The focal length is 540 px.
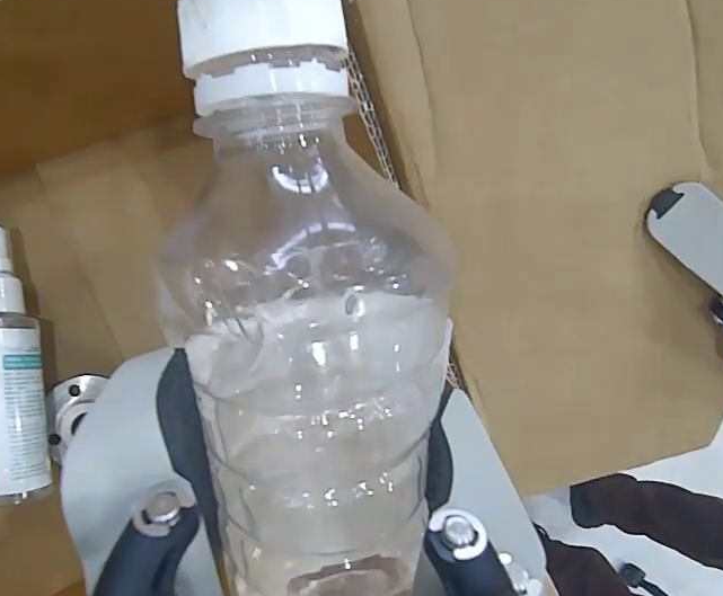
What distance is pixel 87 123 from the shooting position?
0.275m

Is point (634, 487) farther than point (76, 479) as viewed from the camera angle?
Yes

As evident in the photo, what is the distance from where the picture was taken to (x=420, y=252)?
4.17 inches

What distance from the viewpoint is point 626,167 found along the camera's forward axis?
8.33 inches

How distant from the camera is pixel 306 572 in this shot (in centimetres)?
10.8

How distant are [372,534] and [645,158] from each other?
17.4cm

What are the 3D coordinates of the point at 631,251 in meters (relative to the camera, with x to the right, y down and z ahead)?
(0.103, -0.017, 0.218)

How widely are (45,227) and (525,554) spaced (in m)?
0.297

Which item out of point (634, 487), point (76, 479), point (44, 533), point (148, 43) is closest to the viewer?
point (76, 479)

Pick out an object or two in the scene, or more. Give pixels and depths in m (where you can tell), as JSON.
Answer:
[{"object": "clear plastic bottle", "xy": [306, 367]}, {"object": "small white spray bottle", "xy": [0, 367], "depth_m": 0.231}]

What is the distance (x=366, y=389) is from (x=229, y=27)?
6.8 centimetres

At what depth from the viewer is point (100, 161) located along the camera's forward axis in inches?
11.99

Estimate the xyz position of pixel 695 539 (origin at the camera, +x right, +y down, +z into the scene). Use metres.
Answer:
(0.600, 0.424, 0.923)

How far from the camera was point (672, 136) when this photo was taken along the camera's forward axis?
208 mm

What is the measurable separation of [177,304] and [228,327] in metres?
0.014

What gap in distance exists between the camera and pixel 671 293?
218 millimetres

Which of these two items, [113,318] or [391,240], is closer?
[391,240]

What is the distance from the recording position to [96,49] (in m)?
0.224
